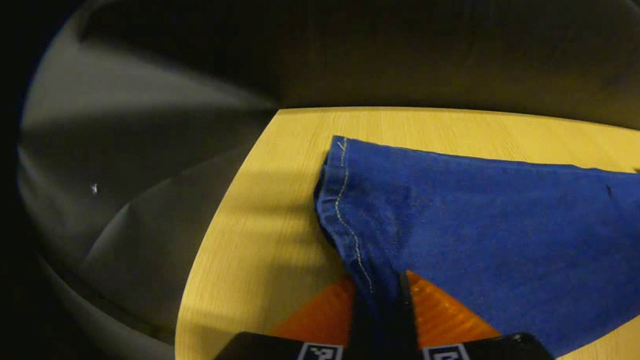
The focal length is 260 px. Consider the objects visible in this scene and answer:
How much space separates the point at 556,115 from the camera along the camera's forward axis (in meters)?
0.229

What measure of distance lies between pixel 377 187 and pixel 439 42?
0.565 ft

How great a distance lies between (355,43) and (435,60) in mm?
85

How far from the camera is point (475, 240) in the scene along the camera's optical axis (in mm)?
135

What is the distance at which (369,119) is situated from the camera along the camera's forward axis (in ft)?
0.877

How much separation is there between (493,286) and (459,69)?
0.237 meters

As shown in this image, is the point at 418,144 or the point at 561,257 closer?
the point at 561,257

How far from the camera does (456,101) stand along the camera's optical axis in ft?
0.839

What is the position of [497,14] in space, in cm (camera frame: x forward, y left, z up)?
(13.7, -14.8, 17.8)

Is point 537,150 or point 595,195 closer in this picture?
point 595,195

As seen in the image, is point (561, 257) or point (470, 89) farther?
point (470, 89)

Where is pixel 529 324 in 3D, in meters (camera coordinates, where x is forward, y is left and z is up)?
(0.083, -0.111, -0.101)

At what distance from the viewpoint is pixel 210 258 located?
17.8 cm

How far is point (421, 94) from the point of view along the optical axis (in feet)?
0.832

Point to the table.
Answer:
[256,254]

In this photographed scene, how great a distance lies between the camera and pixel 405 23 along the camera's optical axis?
178 millimetres

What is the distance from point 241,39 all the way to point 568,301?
0.369 m

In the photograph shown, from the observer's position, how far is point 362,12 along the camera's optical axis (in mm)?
175
